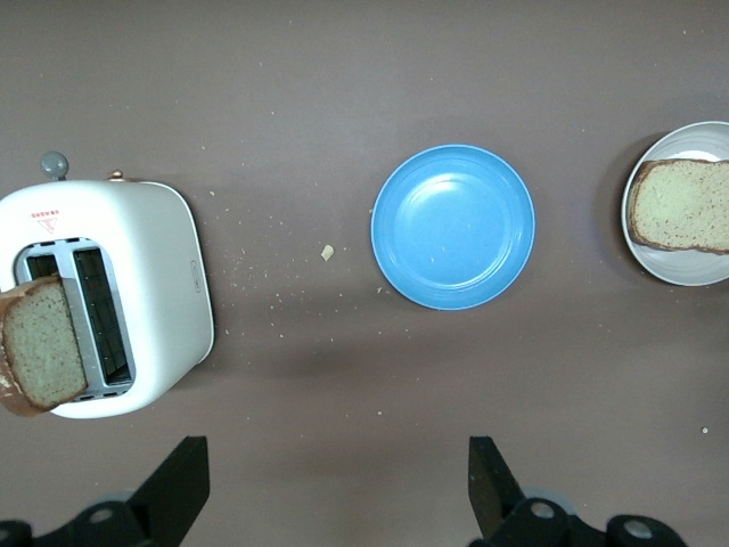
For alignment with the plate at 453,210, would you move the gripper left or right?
Right, I think.
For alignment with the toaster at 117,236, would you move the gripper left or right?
Left, I think.
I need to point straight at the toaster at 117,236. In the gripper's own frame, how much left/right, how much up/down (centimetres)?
Move 21.1 cm left and 7.9 cm up.
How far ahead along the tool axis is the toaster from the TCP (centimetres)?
Approximately 23.0 cm.
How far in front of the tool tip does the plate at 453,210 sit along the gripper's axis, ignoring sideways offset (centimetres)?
38.7 cm in the pointing direction.
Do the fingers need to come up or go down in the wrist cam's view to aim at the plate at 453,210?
Up from the camera's view.
